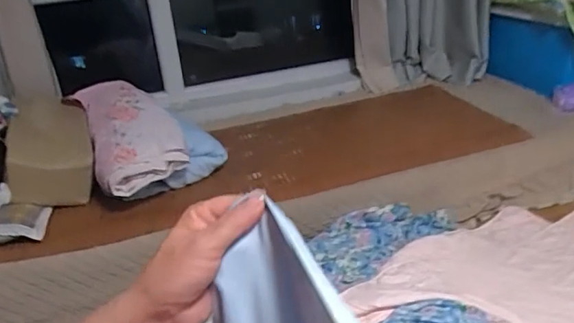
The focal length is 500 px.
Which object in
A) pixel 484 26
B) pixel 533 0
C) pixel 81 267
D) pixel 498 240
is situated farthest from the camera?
pixel 484 26

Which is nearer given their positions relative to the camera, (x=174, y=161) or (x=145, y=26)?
(x=174, y=161)

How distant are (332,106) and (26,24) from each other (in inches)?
43.55

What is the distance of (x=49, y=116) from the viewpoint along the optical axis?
1.556m

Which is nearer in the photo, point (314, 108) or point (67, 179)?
point (67, 179)

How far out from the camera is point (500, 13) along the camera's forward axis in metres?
1.882

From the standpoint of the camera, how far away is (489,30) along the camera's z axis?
198.9 centimetres

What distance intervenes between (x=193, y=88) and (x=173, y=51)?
0.169 meters

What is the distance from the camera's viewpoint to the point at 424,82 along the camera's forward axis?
207.7cm

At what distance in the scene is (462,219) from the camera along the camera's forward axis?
61.12 inches

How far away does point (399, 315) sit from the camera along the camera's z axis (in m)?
0.874

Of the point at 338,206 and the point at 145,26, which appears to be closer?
the point at 338,206

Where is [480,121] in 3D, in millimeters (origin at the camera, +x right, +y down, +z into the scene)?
(638, -132, 1643)

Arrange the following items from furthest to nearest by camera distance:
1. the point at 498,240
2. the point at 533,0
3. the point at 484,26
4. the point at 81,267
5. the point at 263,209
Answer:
the point at 484,26 → the point at 533,0 → the point at 498,240 → the point at 81,267 → the point at 263,209

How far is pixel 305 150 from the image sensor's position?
1.683 metres

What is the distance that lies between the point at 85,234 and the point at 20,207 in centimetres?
19.0

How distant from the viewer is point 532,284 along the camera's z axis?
1.283 meters

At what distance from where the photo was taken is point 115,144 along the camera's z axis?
1302 mm

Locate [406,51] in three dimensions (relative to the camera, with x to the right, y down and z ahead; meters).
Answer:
(0.486, -0.447, 2.038)

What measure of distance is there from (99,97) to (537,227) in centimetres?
140.6

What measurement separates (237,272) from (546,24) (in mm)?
1718

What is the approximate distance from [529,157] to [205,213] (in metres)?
1.422

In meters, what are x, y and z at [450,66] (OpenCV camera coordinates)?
(0.675, -0.394, 2.069)
